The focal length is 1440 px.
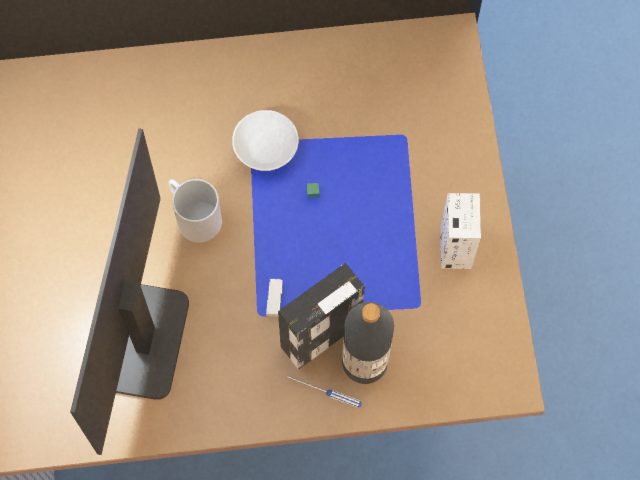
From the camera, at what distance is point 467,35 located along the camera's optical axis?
302.1cm

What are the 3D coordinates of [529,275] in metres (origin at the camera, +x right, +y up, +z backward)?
(0.542, -0.092, -3.732)

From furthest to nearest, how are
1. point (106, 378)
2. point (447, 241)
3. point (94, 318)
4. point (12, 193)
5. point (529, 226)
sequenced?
1. point (529, 226)
2. point (12, 193)
3. point (447, 241)
4. point (106, 378)
5. point (94, 318)

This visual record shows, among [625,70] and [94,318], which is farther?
[625,70]

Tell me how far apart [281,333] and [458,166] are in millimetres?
532

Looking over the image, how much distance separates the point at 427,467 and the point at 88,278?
113.1 cm

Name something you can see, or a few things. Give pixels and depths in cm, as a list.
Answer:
- bottle (367,342): 252.5 cm
- mug (196,209): 287.4 cm

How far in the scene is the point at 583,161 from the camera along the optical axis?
12.623ft

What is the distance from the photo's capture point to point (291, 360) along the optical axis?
276.4 cm

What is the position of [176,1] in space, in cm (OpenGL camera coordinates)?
(-28.4, 47.2, -285.8)

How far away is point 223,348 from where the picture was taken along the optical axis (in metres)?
2.78

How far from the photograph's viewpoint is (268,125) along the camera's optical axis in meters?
2.93

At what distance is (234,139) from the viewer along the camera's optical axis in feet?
9.48

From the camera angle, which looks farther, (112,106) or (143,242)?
(112,106)

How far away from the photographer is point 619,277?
373.2 centimetres

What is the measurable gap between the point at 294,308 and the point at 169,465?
112.1 centimetres

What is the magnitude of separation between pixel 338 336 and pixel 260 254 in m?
0.23

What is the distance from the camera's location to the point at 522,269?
3738 mm
